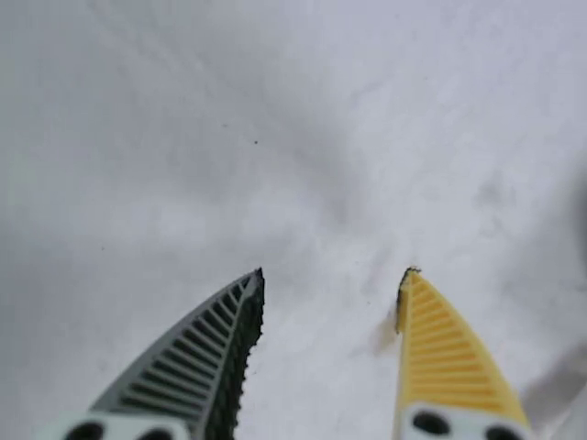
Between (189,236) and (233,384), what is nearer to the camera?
(233,384)

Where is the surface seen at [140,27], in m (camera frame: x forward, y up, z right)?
(0.138, 0.064, -0.051)

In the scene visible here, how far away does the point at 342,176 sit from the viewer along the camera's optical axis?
0.493 ft

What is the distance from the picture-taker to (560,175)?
0.158 meters

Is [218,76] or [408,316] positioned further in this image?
[218,76]

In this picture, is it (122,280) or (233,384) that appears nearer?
(233,384)

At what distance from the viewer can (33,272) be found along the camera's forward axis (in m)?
0.146

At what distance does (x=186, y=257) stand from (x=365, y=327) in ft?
0.238

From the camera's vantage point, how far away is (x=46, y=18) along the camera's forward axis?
0.135 meters

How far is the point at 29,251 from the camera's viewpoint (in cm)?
14.5

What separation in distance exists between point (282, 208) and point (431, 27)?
0.083 m

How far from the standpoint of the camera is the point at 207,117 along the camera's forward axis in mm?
143

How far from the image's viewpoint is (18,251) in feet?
0.474

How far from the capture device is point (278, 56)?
0.469ft

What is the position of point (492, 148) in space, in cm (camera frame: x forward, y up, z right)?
(15.4, 2.7, 7.3)

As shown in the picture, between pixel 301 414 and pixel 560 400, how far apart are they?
108mm

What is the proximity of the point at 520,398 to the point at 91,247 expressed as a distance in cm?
17.7

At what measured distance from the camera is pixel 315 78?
5.70 inches

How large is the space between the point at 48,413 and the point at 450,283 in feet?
0.521

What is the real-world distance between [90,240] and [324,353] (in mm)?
95

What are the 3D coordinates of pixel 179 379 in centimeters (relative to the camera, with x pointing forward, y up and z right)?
(8.5, -3.2, -2.4)
